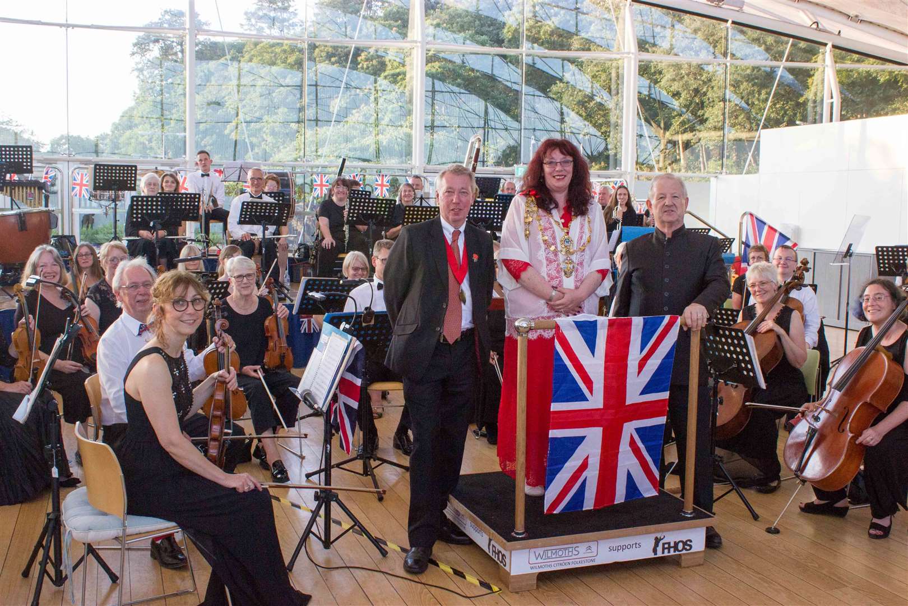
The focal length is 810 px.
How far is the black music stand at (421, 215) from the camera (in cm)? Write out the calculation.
Edge pixels: (403, 217), (439, 209)
Real size ≈ 38.9 cm
Size in the image = sqrt((439 - 403)^2 + (217 - 209)^2) = 37 px
Depth = focal length * real size / size in the image = 810 * 38.9 / 37 = 851.6 cm
